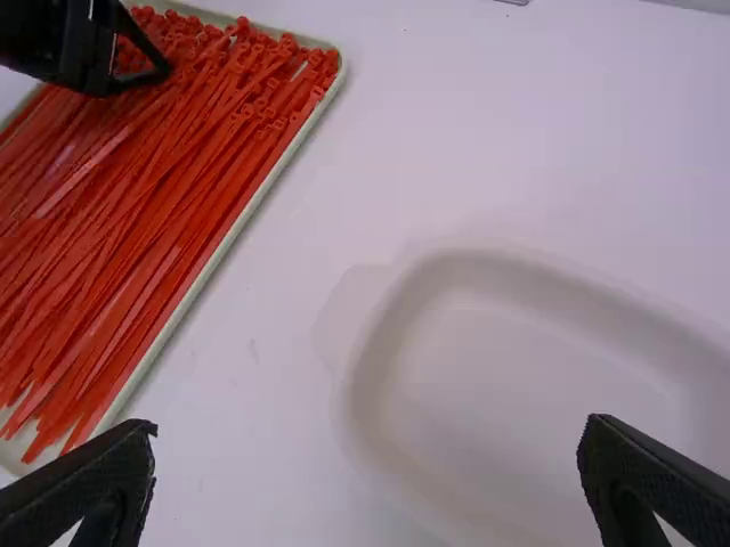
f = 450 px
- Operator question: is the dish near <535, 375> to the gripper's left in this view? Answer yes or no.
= No.
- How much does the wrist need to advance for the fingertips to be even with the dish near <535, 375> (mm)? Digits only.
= 129
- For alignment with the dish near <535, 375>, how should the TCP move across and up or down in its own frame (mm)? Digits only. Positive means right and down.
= [92, 84]
